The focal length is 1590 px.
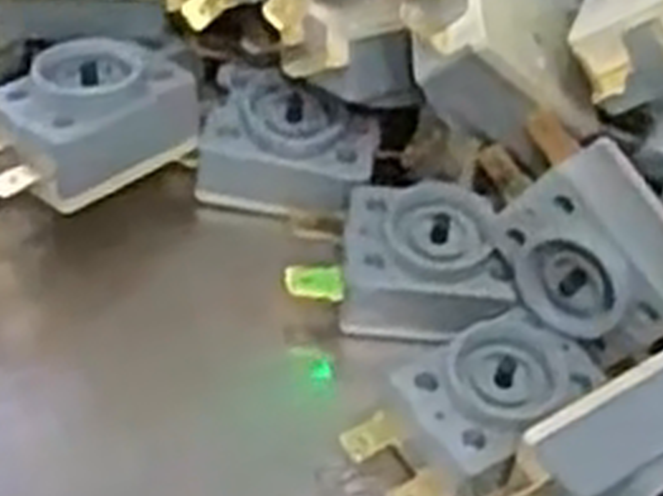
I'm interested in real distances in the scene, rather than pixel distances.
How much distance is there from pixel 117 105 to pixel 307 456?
78 millimetres

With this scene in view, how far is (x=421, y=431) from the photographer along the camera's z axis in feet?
0.965

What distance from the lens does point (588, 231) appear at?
30.0 cm

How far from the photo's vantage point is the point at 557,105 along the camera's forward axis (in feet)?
1.011

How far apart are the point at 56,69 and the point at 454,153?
83mm

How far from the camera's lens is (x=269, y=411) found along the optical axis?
308 mm

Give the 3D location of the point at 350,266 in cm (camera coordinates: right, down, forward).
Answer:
(0.4, 0.4, 31.9)

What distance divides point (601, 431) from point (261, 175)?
94 millimetres

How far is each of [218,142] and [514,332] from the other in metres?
0.076

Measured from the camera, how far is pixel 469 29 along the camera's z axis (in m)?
0.297

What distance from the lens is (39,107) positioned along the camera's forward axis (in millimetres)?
313

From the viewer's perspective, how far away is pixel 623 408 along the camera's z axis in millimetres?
289

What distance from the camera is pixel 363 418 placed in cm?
30.2

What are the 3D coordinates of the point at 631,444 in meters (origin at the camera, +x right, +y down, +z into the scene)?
(0.053, 0.035, 0.285)

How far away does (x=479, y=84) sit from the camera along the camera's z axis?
303mm

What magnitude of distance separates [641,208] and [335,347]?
67 mm

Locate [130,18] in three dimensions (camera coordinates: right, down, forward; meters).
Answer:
(-0.041, -0.047, 0.327)

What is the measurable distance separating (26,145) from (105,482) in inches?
2.63
